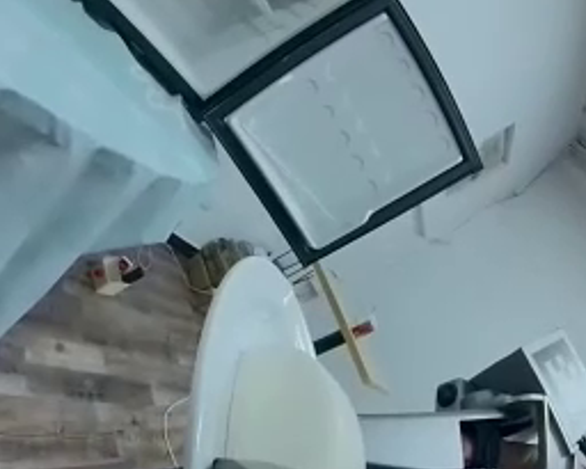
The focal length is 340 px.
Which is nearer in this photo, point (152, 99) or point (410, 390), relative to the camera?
point (152, 99)

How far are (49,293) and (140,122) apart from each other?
81.7 centimetres

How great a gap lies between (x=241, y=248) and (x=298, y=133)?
4.957 feet

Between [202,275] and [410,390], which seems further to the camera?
[410,390]

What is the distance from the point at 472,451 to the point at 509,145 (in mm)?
2585

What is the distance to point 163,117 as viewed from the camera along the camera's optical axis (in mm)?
523

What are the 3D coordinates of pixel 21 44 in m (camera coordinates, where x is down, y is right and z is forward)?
(-0.195, -0.244, 0.250)

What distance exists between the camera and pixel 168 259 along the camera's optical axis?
1.807m

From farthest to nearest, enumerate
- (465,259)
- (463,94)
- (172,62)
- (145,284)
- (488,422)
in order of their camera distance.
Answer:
1. (465,259)
2. (463,94)
3. (145,284)
4. (172,62)
5. (488,422)

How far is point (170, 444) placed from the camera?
1.051 m

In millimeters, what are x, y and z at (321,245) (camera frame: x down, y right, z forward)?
(24, 62, 755)

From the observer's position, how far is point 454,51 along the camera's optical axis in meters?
1.567

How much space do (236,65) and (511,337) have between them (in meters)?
2.453

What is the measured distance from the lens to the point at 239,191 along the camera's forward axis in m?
1.849

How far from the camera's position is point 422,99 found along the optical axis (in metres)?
0.700

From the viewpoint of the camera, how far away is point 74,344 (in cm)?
89.8

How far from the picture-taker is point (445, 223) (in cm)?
269.7

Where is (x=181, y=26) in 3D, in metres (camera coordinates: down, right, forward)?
(-0.506, -0.241, 0.749)

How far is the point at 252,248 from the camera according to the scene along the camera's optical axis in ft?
7.335

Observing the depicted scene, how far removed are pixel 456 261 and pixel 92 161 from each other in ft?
9.008

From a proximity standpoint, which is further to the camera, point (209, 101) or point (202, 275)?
point (202, 275)

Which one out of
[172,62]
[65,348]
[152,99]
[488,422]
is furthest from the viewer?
[65,348]

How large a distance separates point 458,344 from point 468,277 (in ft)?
1.662
